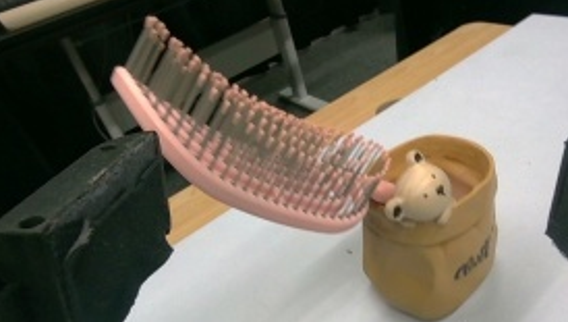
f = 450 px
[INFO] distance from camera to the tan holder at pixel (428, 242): 22.0 cm
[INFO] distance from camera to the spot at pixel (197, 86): 16.1 cm
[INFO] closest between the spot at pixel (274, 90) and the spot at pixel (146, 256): the spot at pixel (146, 256)
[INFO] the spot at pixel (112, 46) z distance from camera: 156.3 cm
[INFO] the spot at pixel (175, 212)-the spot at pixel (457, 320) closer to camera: the spot at pixel (457, 320)
